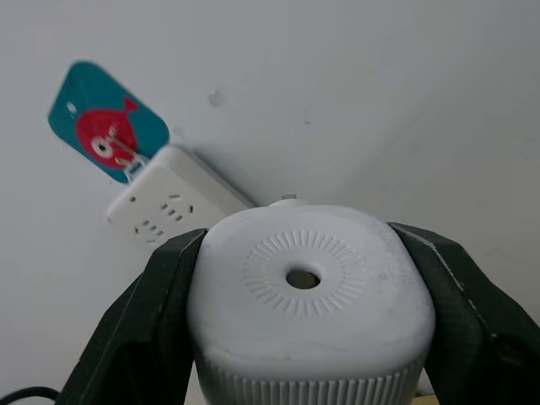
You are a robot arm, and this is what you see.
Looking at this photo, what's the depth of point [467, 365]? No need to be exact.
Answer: About 0.06 metres.
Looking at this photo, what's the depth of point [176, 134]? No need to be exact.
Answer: About 0.23 metres.
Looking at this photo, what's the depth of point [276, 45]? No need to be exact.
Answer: About 0.19 metres.
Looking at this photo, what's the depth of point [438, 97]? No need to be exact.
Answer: About 0.18 metres.
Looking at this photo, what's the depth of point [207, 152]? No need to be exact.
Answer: About 0.23 metres.
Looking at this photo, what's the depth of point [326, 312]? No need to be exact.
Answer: About 0.07 metres.
